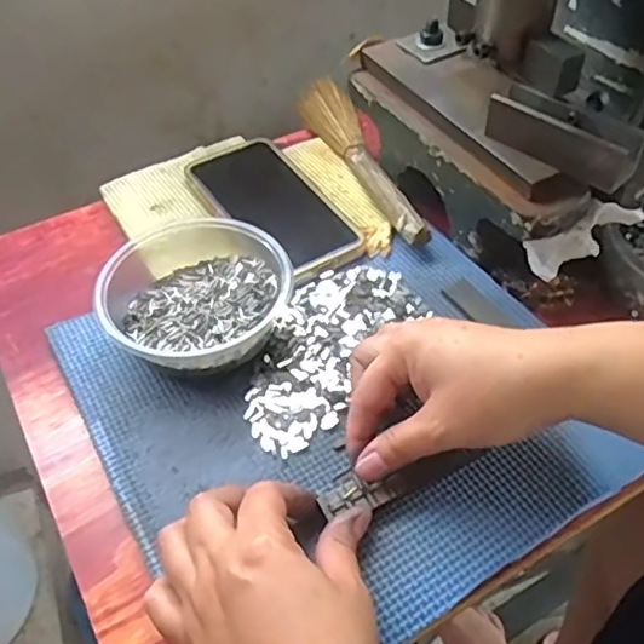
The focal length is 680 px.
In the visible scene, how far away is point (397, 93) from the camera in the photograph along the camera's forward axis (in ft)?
1.63

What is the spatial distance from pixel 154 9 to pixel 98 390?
410 millimetres

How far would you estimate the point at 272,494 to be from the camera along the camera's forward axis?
313 millimetres

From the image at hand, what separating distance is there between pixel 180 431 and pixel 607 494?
9.29 inches

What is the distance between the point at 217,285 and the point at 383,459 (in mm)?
163

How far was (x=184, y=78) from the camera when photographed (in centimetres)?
69.5

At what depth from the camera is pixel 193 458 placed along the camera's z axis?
380 millimetres

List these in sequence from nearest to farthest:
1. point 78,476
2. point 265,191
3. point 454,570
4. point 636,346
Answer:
point 636,346 < point 454,570 < point 78,476 < point 265,191

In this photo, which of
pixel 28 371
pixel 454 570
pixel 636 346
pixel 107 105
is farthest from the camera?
pixel 107 105

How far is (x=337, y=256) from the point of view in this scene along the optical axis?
18.66 inches

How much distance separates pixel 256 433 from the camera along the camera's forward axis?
1.263ft

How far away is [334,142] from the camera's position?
0.57 m

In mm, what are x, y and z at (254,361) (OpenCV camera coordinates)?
(-41, 24, 419)

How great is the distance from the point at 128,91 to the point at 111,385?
15.31 inches

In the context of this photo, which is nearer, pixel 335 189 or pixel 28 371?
pixel 28 371

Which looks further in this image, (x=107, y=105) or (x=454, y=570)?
(x=107, y=105)

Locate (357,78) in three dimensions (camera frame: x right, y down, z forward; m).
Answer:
(0.028, -0.188, 0.526)

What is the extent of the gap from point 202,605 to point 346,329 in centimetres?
19.0

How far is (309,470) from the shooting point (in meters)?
0.37

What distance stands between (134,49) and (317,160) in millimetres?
244

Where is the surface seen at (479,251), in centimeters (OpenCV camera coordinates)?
(10.9, -4.9, 47.1)

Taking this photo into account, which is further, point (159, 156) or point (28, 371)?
point (159, 156)

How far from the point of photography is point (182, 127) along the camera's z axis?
72.9cm
